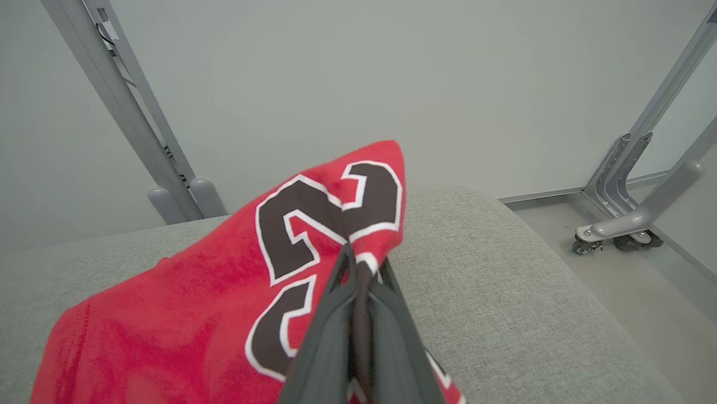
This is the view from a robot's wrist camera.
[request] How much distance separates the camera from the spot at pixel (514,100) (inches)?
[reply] 22in
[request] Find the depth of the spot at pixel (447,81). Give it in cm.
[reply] 50cm
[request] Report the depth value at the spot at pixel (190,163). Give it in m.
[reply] 0.50m
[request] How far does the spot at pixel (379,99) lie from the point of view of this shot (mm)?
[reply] 496mm
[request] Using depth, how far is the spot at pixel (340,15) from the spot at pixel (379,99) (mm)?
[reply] 148mm
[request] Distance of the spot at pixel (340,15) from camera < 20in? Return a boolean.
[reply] true
